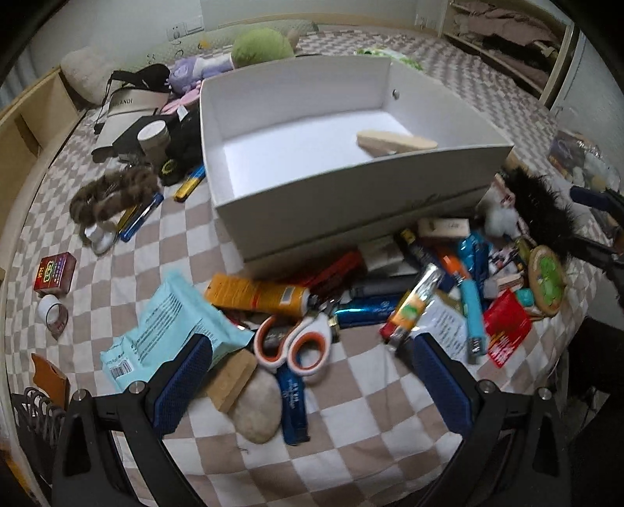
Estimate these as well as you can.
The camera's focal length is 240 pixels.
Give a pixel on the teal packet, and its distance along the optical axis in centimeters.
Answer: (171,323), 18.3 cm
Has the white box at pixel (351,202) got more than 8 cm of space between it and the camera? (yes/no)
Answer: yes
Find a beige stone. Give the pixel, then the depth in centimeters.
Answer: (257,409), 15.7 cm
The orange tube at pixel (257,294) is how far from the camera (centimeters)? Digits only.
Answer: 20.4
